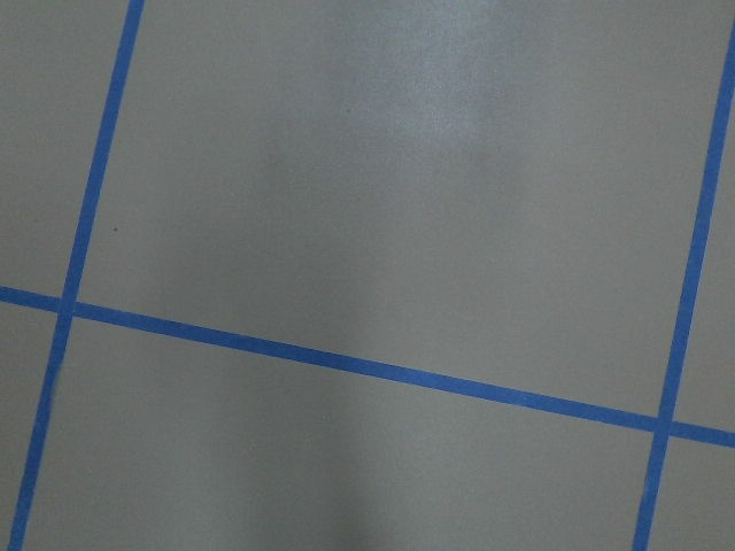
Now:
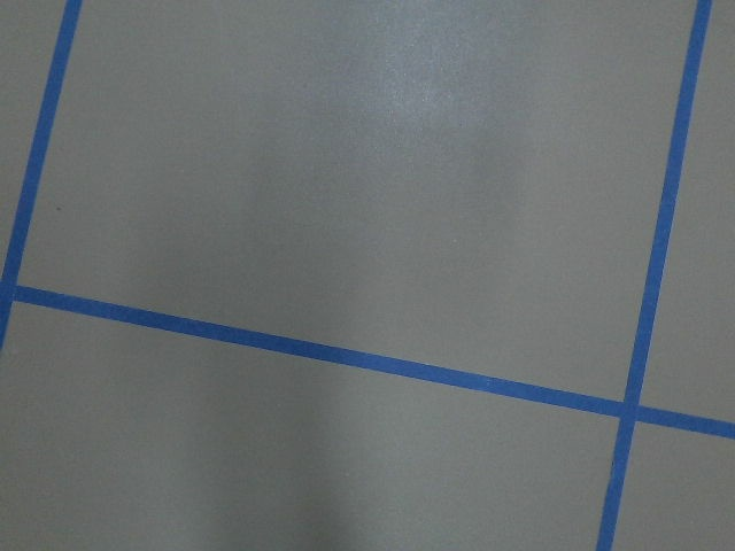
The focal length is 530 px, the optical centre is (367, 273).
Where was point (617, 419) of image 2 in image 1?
[650, 434]
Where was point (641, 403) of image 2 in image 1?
[675, 419]
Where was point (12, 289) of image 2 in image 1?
[71, 306]
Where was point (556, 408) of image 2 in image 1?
[590, 422]
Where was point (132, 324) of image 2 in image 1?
[183, 338]
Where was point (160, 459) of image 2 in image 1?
[209, 467]
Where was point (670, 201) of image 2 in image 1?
[703, 219]
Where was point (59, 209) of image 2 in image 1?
[115, 230]
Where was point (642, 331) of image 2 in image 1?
[675, 347]
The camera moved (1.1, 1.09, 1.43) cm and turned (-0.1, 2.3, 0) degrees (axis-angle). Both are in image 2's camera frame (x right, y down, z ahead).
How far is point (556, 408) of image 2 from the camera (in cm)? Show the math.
Same point in image 1: (590, 422)
Lens distortion: small
Corrected for the turn = (590, 422) rotated by (0.1, -2.3, 0) degrees = (565, 419)
Shift in y = 419 − 408 = 11 px
Pixels from centre = 419 − 273 = 146 px
Depth = (focal length × move down − pixels from centre × move ahead) ÷ shift = (530 × 1.09 − 146 × 1.43) ÷ 11 = (577.7 − 208.78) ÷ 11 = 368.92 ÷ 11 = 33.5 cm
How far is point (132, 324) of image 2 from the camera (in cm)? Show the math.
Same point in image 1: (183, 338)
Lens distortion: small
Corrected for the turn = (183, 338) rotated by (0.1, -2.3, 0) degrees = (159, 338)
Shift in x = 159 − 132 = 27 px
Pixels from centre = 159 − 367 = -208 px
Depth = (focal length × move right − pixels from centre × move ahead) ÷ shift = (530 × 1.1 − (-208) × 1.43) ÷ 27 = (583 − (-297.44)) ÷ 27 = 880.44 ÷ 27 = 32.6 cm
